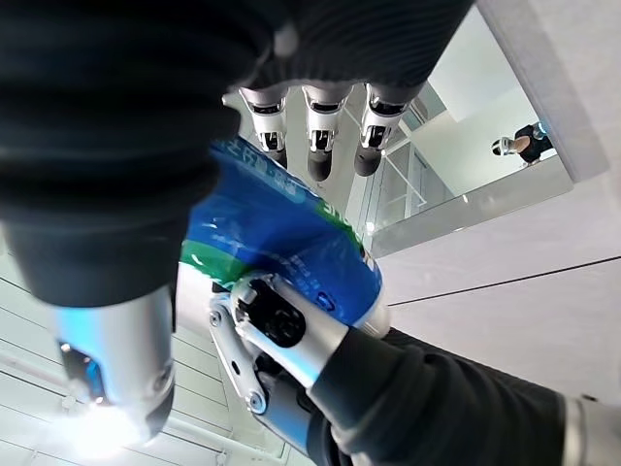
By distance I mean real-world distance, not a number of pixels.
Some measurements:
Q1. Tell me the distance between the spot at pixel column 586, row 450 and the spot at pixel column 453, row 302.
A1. 73.4 centimetres

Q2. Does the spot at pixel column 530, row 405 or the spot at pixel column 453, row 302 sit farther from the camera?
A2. The spot at pixel column 453, row 302

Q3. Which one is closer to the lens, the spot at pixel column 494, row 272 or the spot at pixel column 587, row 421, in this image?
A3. The spot at pixel column 587, row 421

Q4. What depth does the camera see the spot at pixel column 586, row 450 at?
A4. 11.2 centimetres

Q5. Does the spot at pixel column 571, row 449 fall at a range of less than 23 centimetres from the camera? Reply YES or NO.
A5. YES

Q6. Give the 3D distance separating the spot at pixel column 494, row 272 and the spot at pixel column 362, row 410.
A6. 69.1 centimetres

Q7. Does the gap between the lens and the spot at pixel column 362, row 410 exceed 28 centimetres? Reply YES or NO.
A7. NO

